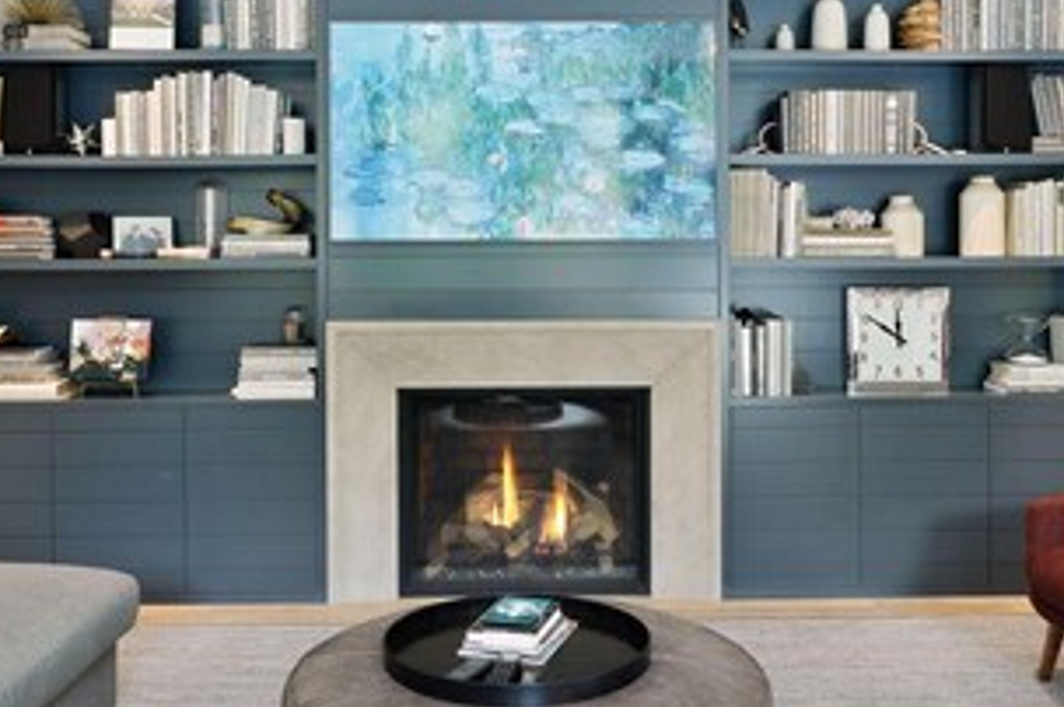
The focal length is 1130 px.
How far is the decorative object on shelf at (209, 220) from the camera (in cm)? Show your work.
Edge pixels: (211, 182), (211, 257)
Real size ≈ 26.7 cm
Apparent size = 257 - 182 = 75 px
Depth = focal length * real size / apparent size = 1130 * 26.7 / 75 = 402.3 cm
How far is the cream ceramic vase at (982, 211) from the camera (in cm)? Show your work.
Edge pixels: (980, 174), (982, 257)
Real size ≈ 29.6 cm
Apparent size = sqrt((982 - 980)^2 + (257 - 174)^2) = 83 px
Depth = focal length * real size / apparent size = 1130 * 29.6 / 83 = 403.0 cm
